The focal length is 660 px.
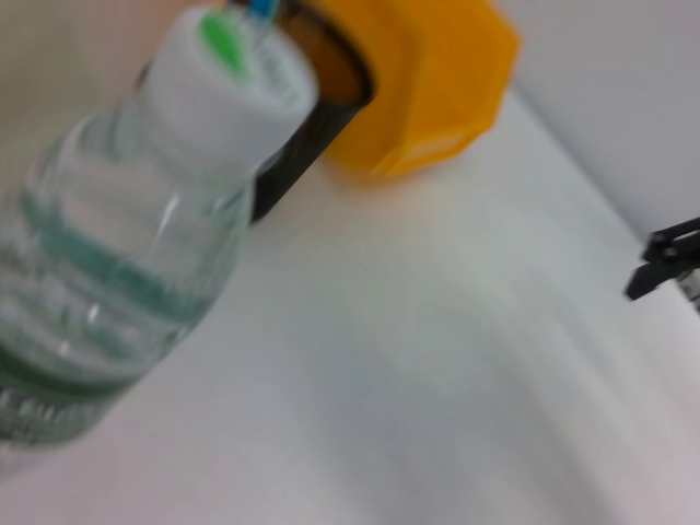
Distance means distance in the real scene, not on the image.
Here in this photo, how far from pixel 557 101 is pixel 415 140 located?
0.441 m

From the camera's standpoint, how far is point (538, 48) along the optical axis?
2.593 feet

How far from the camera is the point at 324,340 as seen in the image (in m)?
0.359

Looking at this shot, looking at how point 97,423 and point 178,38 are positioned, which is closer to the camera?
point 178,38

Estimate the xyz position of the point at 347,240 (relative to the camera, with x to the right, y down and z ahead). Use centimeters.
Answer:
(0.3, -1.6, 42.5)

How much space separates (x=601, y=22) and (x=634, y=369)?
397mm

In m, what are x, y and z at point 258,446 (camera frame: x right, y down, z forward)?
(-0.037, 0.081, 0.297)

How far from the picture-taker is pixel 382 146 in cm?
42.2

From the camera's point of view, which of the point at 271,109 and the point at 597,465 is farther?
the point at 597,465

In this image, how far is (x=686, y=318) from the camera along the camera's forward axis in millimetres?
707

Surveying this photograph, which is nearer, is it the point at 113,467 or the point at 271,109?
the point at 271,109

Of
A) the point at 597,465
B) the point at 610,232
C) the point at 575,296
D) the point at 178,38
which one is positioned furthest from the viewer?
the point at 610,232

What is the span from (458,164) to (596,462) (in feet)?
0.881

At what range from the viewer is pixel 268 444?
11.81 inches

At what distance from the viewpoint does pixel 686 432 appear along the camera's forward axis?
564mm

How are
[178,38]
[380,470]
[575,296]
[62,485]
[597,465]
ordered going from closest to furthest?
1. [178,38]
2. [62,485]
3. [380,470]
4. [597,465]
5. [575,296]

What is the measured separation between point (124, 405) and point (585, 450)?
323 millimetres

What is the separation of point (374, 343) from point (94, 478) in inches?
7.02

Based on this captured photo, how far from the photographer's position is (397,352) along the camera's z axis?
0.392 meters

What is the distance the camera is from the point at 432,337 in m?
0.421

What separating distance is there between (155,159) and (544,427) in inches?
14.59

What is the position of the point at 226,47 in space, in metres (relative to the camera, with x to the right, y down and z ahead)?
(-0.023, -0.043, 0.133)

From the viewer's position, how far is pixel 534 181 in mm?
673
